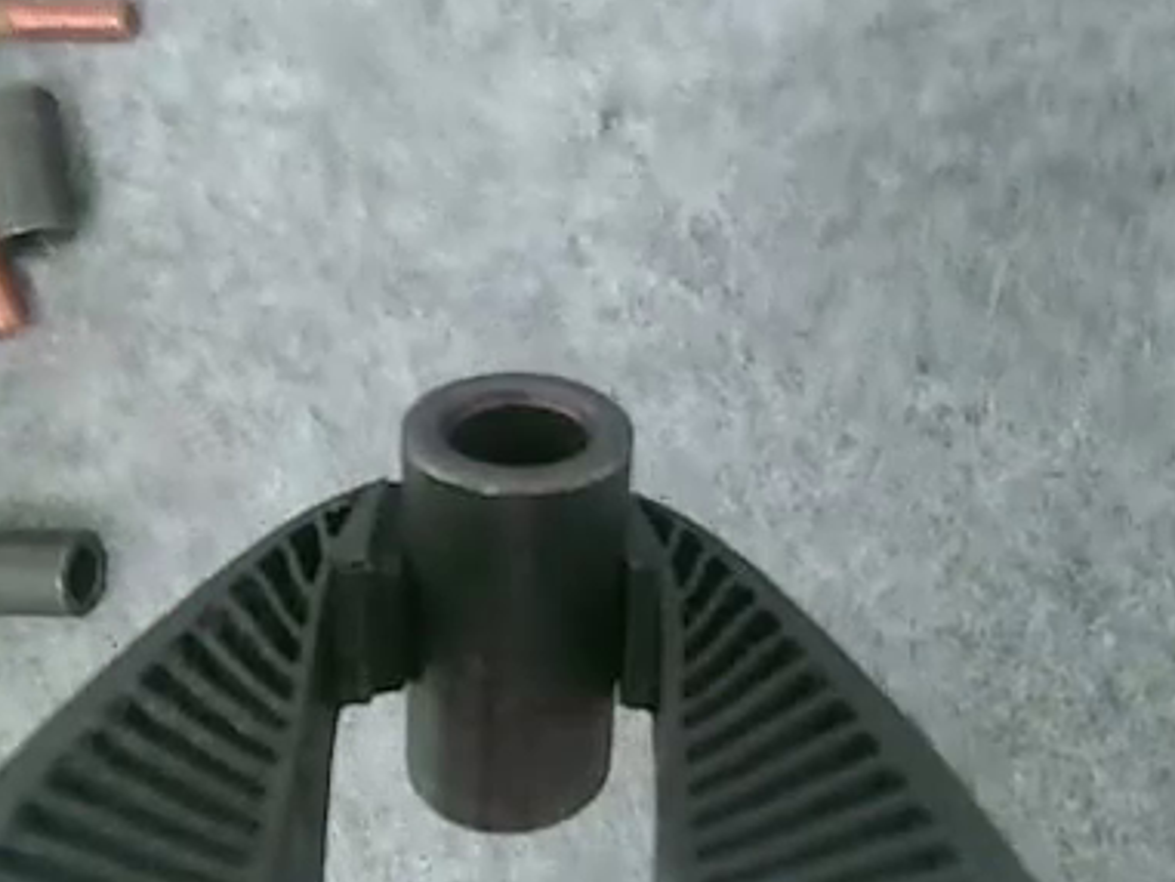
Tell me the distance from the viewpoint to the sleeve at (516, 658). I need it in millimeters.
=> About 122 millimeters.
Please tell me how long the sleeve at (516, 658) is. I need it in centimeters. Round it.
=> 4 centimeters or so.
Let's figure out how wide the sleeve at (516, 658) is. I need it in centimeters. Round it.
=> About 2 centimeters across.
